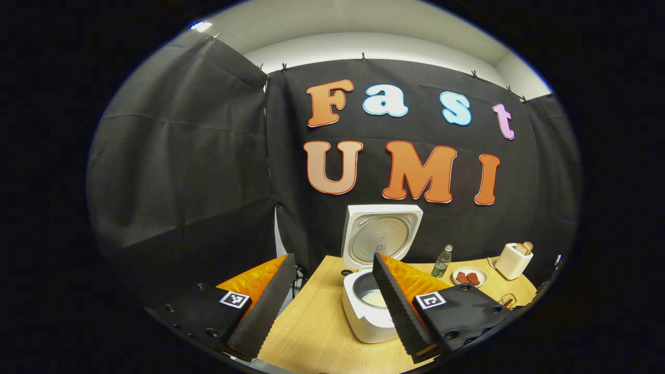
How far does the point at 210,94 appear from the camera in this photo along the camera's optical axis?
0.458 meters

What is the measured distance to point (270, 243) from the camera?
92.0 centimetres

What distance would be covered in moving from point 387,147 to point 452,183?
38.8cm

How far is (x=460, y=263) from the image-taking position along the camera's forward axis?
0.620 metres

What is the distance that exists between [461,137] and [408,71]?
0.510 metres

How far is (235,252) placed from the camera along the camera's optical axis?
2.065ft

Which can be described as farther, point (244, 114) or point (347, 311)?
point (244, 114)

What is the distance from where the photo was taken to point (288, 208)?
98.3 cm

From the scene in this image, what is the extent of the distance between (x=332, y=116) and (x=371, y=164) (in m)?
0.354

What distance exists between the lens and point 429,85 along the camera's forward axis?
619 mm

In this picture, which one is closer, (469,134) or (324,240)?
(469,134)

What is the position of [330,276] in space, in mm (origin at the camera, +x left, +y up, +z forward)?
(11, -445, 651)

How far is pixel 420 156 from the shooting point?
694 millimetres

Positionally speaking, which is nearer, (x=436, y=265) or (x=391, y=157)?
(x=436, y=265)

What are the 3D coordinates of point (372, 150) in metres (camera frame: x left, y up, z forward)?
(-0.188, 0.209, 0.755)

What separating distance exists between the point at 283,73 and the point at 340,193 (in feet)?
3.261

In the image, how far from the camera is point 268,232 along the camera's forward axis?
0.907 m
